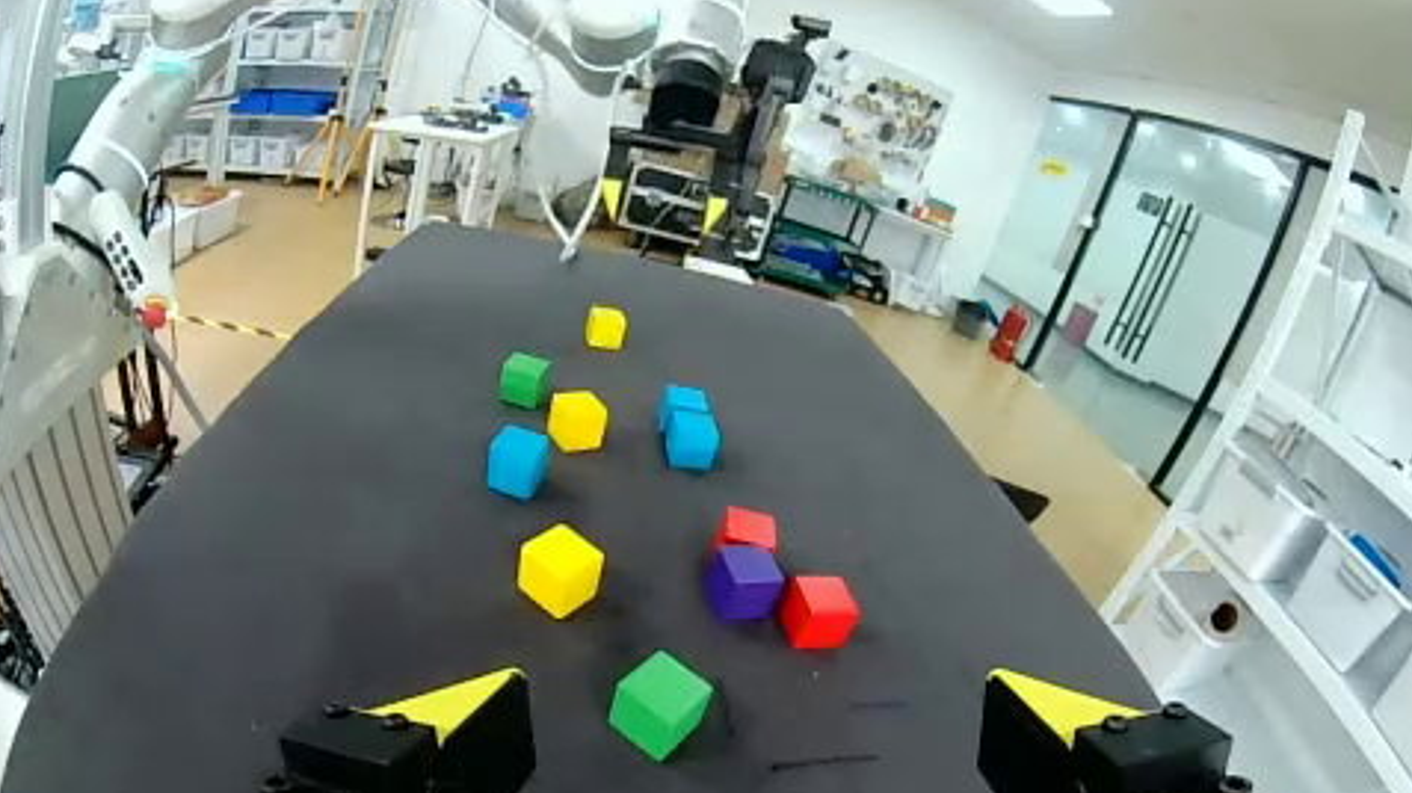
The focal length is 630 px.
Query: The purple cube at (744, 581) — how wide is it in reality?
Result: 0.040 m
